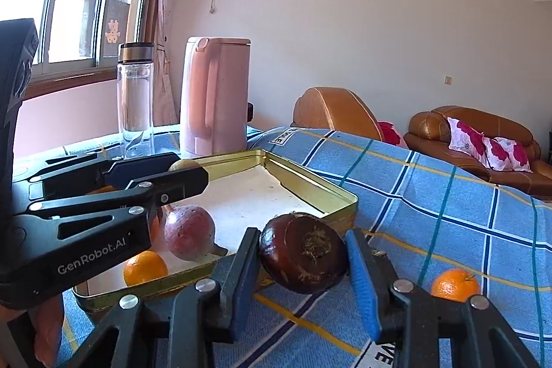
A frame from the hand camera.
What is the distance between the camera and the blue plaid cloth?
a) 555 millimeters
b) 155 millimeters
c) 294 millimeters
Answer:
c) 294 millimeters
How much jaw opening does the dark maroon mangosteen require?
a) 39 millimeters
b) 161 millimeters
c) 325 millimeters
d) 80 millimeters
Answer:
a) 39 millimeters
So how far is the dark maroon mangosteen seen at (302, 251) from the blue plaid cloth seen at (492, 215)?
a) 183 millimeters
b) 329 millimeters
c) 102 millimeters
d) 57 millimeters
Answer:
b) 329 millimeters
